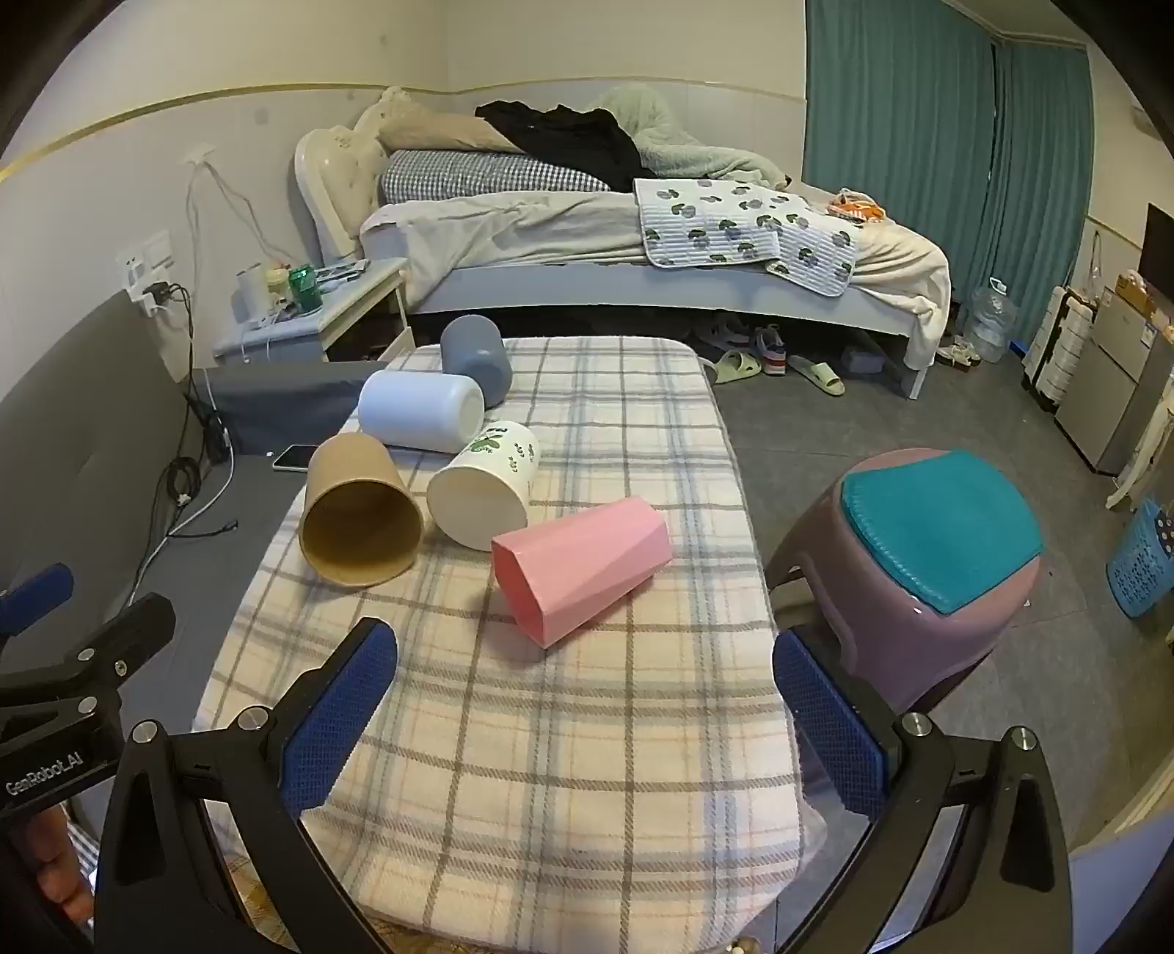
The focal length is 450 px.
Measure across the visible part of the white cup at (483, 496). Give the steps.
Actual span ≈ 9.3 cm
Endpoints: (446, 533), (538, 444)
Span in the image = √((538 − 446)² + (533 − 444)²) = 128 px
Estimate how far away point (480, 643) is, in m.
0.26
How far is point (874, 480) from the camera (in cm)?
41.3
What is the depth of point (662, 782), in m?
0.20
